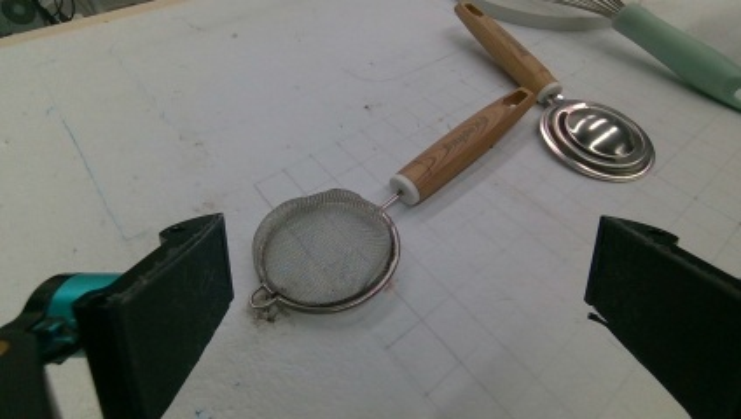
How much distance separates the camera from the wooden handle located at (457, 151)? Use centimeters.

21.4

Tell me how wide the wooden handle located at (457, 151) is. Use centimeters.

2.1

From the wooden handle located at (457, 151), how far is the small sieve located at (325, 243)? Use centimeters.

9.0

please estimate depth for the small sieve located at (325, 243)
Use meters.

0.195

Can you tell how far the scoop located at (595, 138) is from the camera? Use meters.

0.244

